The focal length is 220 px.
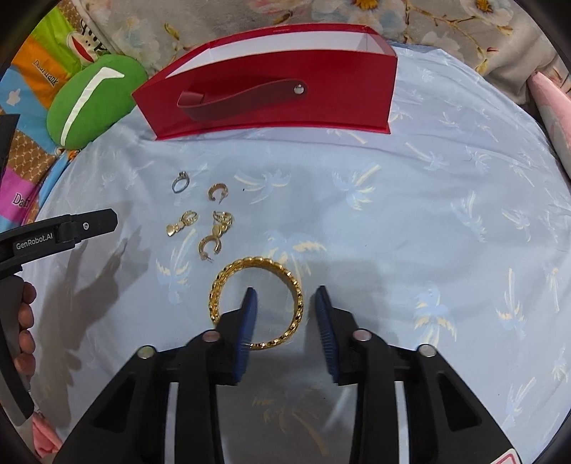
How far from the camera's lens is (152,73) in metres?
0.451

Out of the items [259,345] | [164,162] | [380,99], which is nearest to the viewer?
[259,345]

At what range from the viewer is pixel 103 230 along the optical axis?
128mm

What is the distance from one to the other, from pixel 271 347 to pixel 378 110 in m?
0.235

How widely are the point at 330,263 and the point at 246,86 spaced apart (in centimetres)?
19.8

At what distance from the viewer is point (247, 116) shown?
8.98 inches

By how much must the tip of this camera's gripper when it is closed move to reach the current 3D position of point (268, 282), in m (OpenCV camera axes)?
(-0.013, -0.010, 0.009)

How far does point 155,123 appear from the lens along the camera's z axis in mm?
247

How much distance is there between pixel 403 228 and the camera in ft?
0.475

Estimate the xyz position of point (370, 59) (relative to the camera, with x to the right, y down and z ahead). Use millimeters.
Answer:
(75, -162, 139)

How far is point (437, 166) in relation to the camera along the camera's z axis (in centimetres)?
17.4

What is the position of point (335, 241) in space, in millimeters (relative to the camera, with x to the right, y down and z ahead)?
(33, 1, 147)

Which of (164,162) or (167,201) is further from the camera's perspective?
(164,162)

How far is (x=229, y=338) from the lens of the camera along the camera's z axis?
0.081m

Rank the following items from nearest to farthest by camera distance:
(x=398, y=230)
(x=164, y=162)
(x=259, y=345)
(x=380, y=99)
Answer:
(x=259, y=345) → (x=398, y=230) → (x=380, y=99) → (x=164, y=162)

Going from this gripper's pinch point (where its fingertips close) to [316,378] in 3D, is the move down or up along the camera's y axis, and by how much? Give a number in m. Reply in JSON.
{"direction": "down", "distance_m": 0.040}

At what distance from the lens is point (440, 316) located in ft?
0.358

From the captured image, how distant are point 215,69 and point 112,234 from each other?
20.7 cm

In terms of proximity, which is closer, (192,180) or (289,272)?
(289,272)

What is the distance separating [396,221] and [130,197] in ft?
0.902

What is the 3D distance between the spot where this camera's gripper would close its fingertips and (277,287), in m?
0.012

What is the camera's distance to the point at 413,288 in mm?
122

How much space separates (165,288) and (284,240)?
0.317 feet

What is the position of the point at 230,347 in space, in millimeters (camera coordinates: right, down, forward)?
(-22, 41, 77)

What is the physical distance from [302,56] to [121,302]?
0.270m

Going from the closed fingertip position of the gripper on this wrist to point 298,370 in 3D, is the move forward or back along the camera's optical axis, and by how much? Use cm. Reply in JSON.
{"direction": "back", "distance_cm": 2.1}
